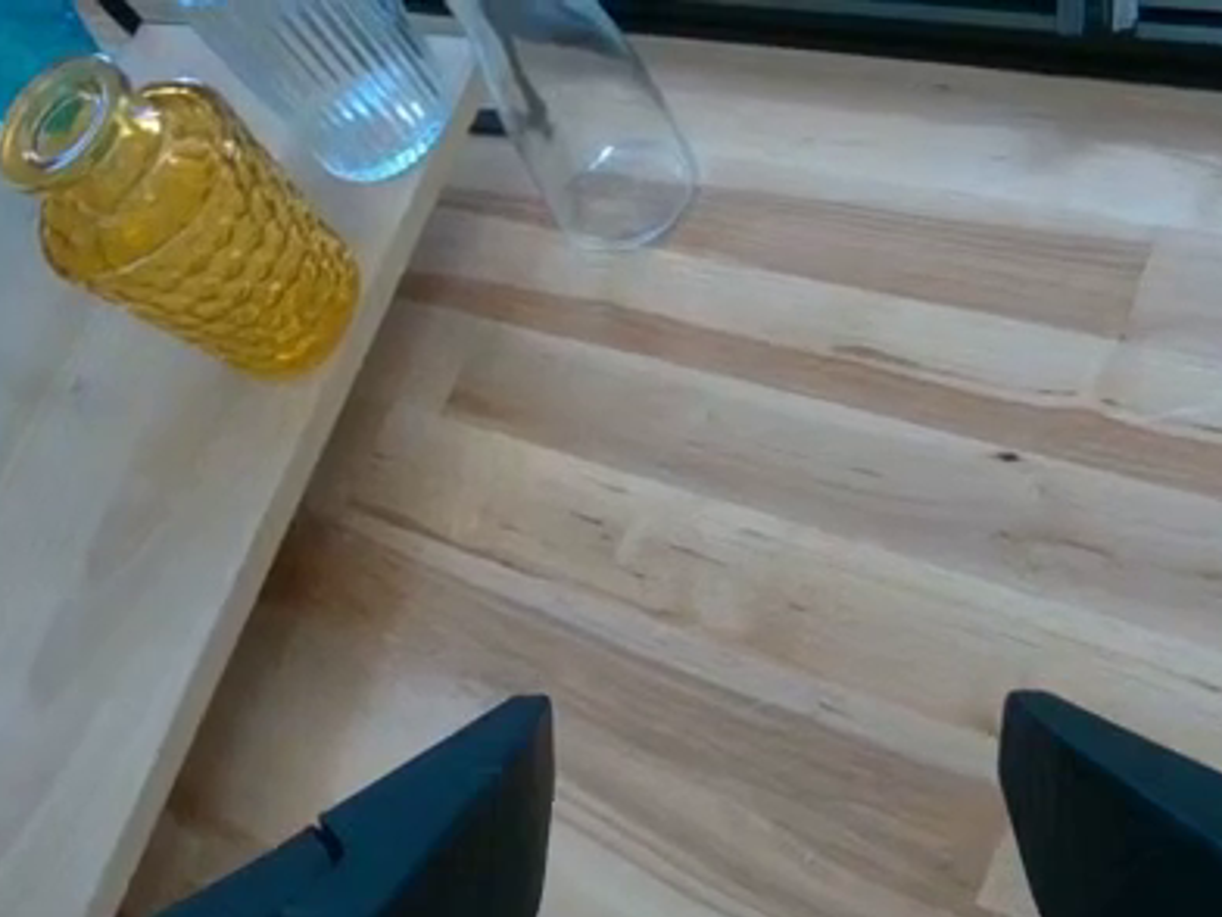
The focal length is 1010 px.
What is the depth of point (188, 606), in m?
0.344
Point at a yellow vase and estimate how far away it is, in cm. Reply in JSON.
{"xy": [188, 235], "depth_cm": 29.6}
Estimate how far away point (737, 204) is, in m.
0.384
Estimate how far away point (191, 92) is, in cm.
30.4
